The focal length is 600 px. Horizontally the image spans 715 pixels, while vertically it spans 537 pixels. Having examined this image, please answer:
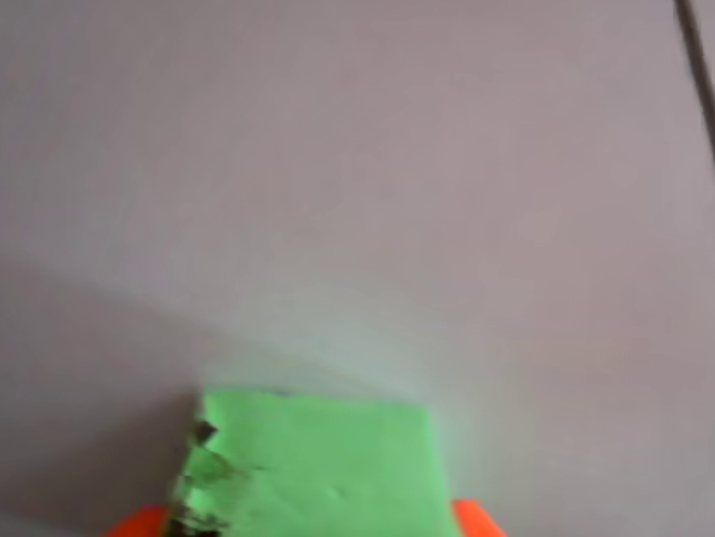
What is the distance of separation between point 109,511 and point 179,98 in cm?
6.1

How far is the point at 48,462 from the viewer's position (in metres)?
0.09

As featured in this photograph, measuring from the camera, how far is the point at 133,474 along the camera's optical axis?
0.09 meters

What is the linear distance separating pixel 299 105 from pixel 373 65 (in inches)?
0.45

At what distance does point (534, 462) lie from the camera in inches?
3.98

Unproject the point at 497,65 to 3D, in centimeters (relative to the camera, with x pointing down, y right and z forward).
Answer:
(-2.9, 2.0, 8.5)

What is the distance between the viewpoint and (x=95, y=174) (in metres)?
0.08

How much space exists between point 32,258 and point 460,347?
61 mm

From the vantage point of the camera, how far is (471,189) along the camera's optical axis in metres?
0.09

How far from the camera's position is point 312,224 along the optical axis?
0.09 m

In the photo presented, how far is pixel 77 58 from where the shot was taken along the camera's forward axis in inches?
3.13

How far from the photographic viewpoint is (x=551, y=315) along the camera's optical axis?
0.10 meters

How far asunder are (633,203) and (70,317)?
8.4 centimetres

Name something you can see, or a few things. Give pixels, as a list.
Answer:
- block [315, 508]

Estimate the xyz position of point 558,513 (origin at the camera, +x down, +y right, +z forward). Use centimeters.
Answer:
(4.3, 3.5, 10.4)
